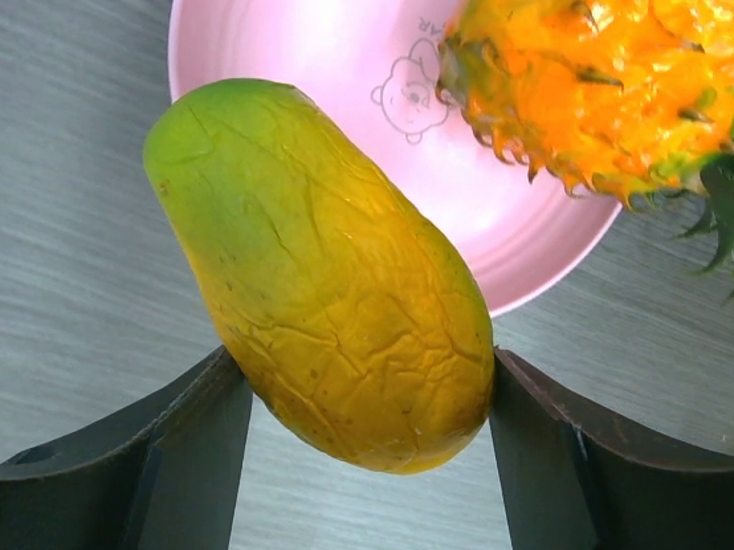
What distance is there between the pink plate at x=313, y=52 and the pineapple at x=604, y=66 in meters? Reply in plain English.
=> The real-world distance between the pink plate at x=313, y=52 and the pineapple at x=604, y=66 is approximately 0.120 meters.
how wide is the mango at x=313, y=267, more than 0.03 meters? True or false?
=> true
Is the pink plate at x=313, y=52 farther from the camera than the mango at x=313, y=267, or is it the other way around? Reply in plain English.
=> Checking the pink plate at x=313, y=52 against the mango at x=313, y=267, the farther from the camera turns out to be the pink plate.
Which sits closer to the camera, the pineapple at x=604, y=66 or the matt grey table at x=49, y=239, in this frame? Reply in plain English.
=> The nearer to the camera, of the pineapple at x=604, y=66 and the matt grey table at x=49, y=239, is the pineapple.
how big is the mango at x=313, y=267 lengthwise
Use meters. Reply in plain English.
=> The span of the mango at x=313, y=267 along its longest direction is 0.105 meters.
